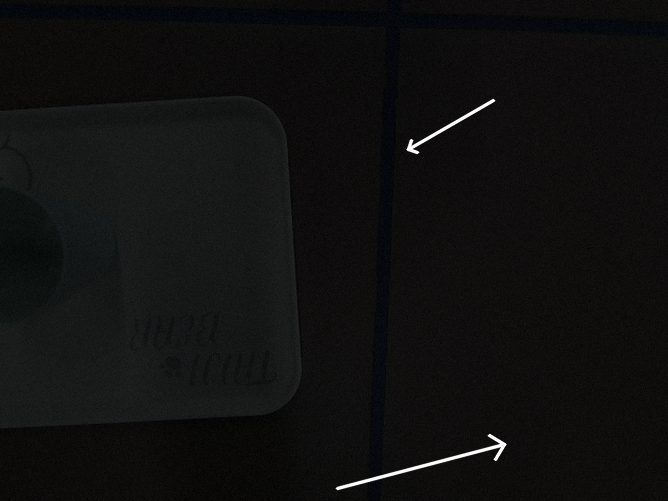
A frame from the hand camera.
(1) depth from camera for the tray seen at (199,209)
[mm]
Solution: 340 millimeters.
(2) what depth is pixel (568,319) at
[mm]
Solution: 350 millimeters.
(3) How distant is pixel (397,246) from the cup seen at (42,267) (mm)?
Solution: 250 millimeters.
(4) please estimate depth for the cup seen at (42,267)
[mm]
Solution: 337 millimeters.
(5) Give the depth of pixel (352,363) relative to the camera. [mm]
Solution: 351 millimeters.
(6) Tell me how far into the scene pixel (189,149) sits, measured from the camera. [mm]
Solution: 337 millimeters.
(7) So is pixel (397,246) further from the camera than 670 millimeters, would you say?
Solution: No.
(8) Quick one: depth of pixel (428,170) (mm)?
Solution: 340 millimeters.
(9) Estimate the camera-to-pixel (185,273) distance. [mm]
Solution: 344 millimeters.
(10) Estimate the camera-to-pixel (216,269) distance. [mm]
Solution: 344 millimeters.
